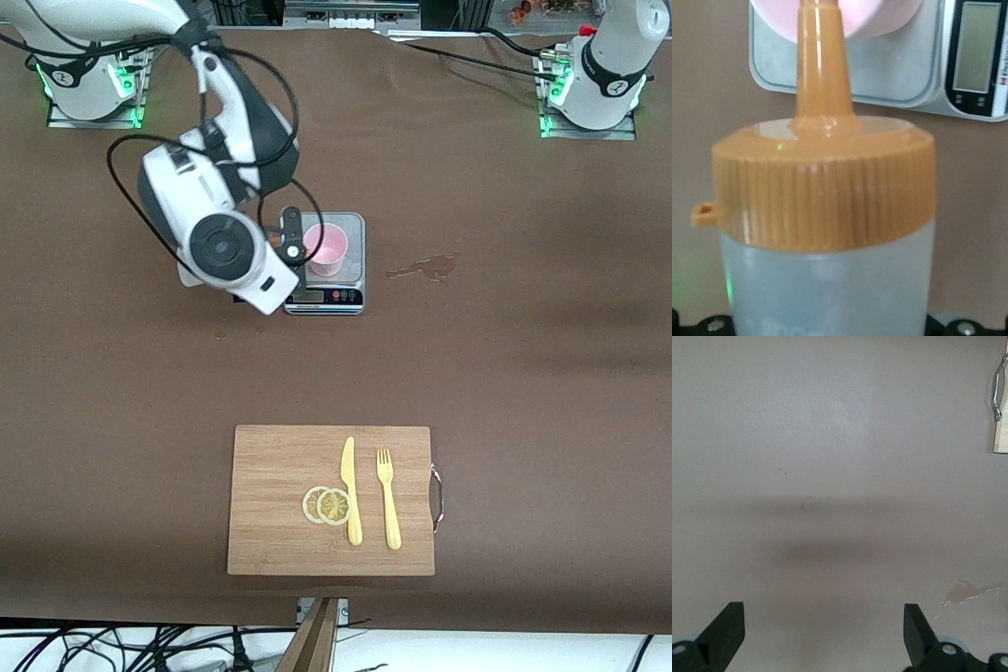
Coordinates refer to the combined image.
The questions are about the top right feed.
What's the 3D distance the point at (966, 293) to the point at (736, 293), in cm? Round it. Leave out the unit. 26
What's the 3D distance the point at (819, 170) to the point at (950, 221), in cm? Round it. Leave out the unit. 25
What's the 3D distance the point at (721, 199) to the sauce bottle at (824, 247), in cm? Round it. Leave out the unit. 2
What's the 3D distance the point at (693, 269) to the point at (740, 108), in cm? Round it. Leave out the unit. 20
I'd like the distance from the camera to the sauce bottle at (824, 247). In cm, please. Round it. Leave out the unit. 7
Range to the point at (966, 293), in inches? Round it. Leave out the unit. 12
